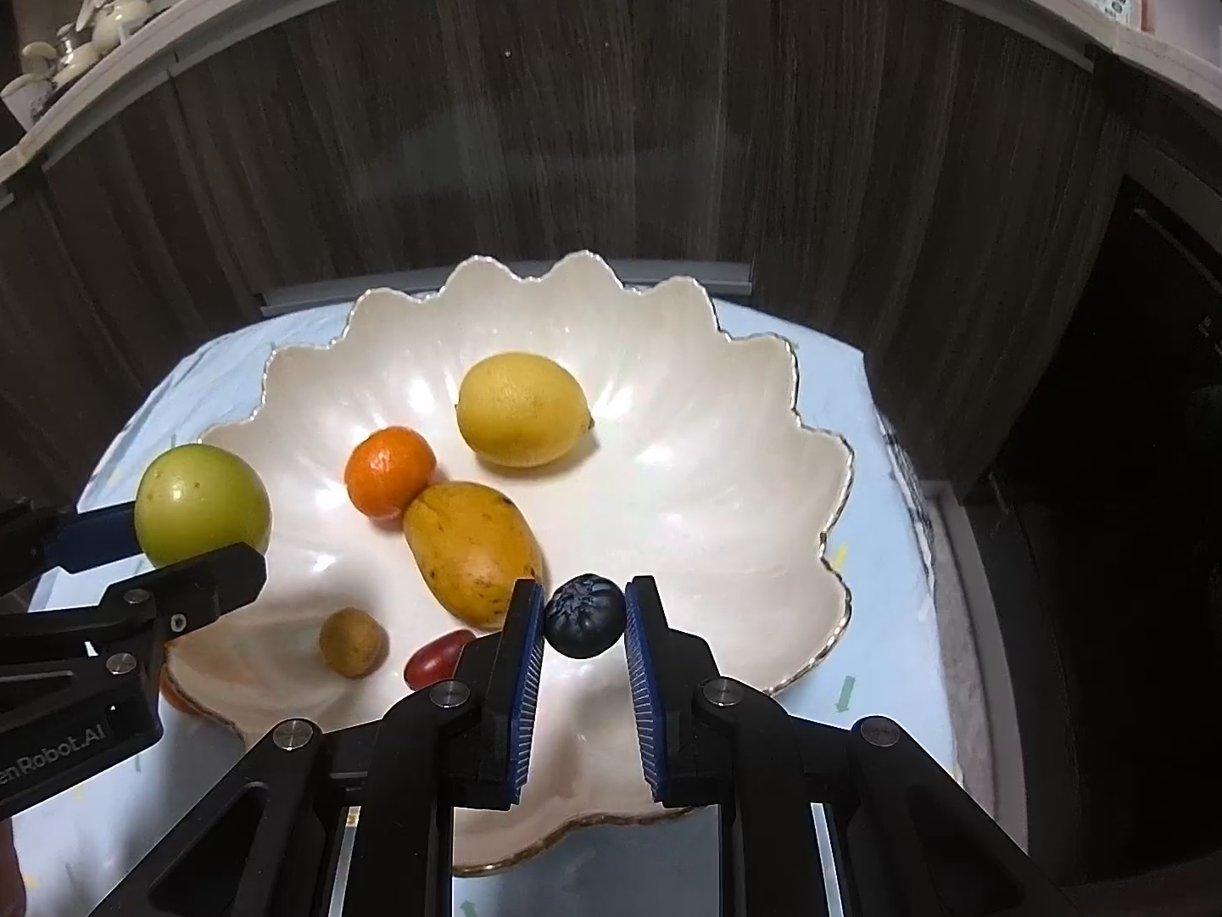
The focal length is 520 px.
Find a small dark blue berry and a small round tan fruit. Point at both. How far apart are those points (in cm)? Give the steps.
Small dark blue berry: at (586, 612), depth ≈ 11.4 cm
Small round tan fruit: at (351, 635), depth ≈ 18.8 cm
Difference across the image ≈ 10.1 cm
Depth difference = 18.8 - 11.4 = 7.4 cm
Total distance = √(difference across the image² + depth difference²) = √(10.1² + 7.4²) = 12.5 cm
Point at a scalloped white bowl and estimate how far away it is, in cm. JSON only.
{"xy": [700, 482], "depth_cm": 24.0}
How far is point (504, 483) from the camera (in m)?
0.260
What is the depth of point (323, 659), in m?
0.197
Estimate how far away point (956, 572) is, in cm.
69.2
